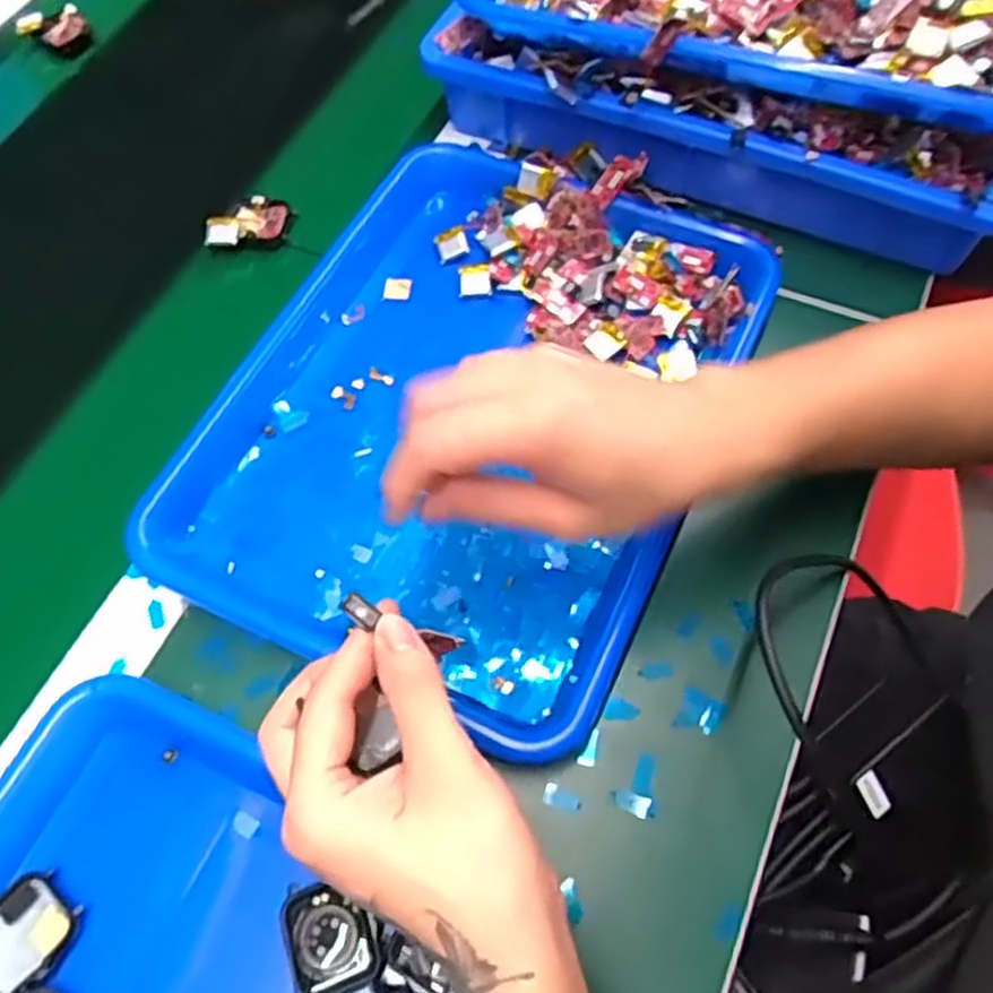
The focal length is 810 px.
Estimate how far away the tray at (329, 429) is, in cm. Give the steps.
Opposite edges: (751, 236), (491, 758)
True size ≈ 33.0 cm
Size in the image = √((751 - 491)² + (758 - 236)²) = 583 px
Distance = focal length · true size / size in the image = 810 · 33.0 / 583 = 45.8 cm
